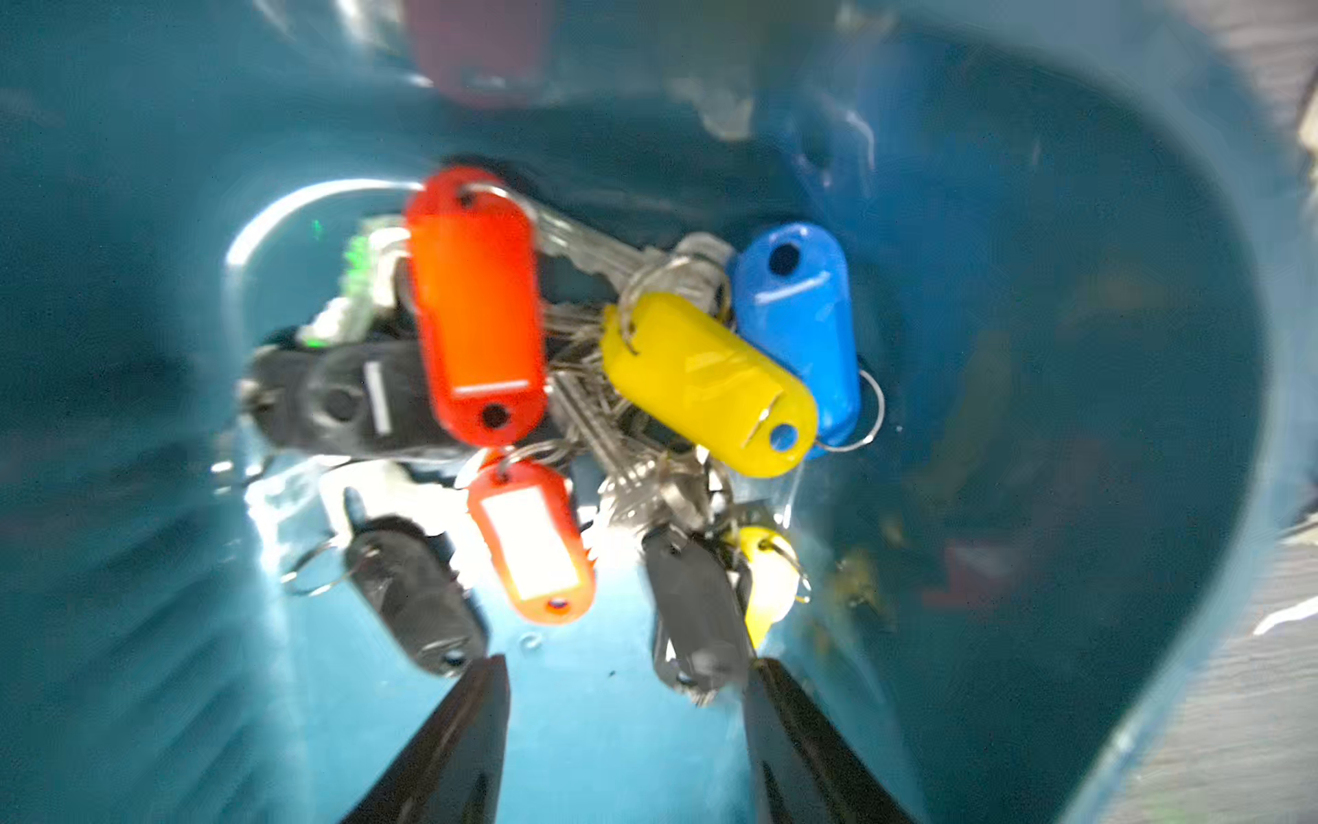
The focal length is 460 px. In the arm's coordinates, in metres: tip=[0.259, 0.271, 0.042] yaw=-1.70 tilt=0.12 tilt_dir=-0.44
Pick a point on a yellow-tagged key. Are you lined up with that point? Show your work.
Yellow-tagged key: at (711, 387)
Going straight down, the gripper lands at: (639, 579)
Offset right in the picture ≈ 0.013 m
Offset up in the picture ≈ 0.054 m
Picture right, in the arm's axes = (cos(yaw), sin(yaw)) = (cos(-1.70), sin(-1.70)) = (-0.129, -0.992)
Picture up, in the arm's axes = (-sin(yaw), cos(yaw)) = (0.992, -0.129)
Move = offset right × picture right + offset up × picture up = 0.013 × (-0.129, -0.992) + 0.054 × (0.992, -0.129) = (0.052, -0.020) m
Target = tip + move = (0.259, 0.271) + (0.052, -0.020) = (0.311, 0.251) m
Length of the move = √(0.052² + (-0.020)²) = 0.056 m
Lined up (within 0.02 m)? 0.056 ≥ 0.02, so no
